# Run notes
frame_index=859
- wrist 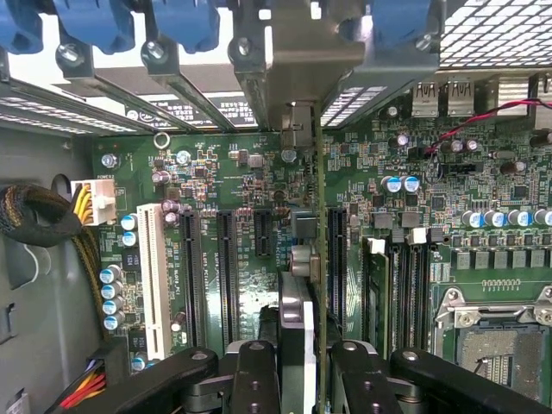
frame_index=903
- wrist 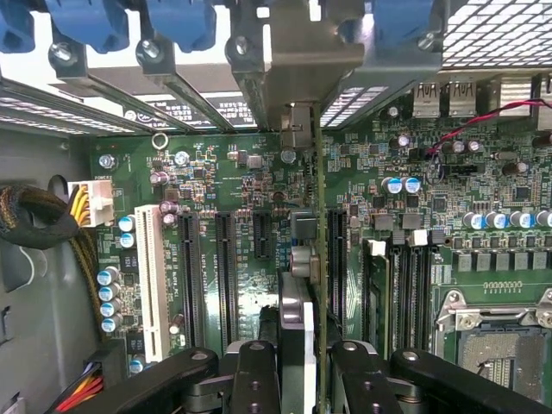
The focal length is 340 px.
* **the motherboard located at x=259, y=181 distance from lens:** 19 centimeters.
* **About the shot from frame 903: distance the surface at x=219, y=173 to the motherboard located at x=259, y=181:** 2 centimeters.
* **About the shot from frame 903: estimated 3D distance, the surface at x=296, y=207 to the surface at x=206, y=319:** 8 centimeters.
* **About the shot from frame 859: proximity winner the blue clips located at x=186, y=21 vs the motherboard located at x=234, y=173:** The blue clips.
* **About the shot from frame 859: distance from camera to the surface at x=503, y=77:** 15 centimeters.
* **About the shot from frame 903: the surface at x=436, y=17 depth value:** 7 centimeters.
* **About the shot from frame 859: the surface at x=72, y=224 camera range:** 15 centimeters.
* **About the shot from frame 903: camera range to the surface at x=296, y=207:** 19 centimeters.
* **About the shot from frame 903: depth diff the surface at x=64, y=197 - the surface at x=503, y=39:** 7 centimeters.
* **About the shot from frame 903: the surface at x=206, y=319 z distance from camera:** 19 centimeters.
